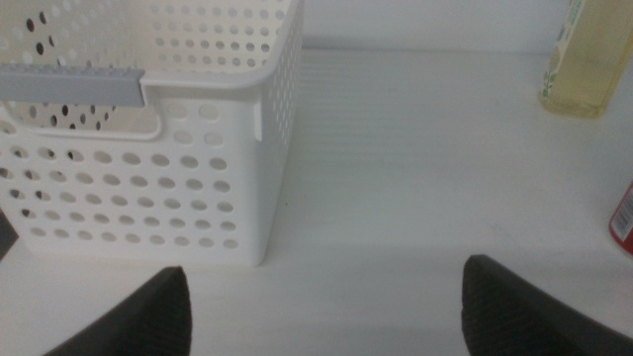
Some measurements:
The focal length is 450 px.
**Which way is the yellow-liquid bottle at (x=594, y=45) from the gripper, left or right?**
right

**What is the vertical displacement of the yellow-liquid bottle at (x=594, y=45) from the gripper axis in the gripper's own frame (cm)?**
3.7 up

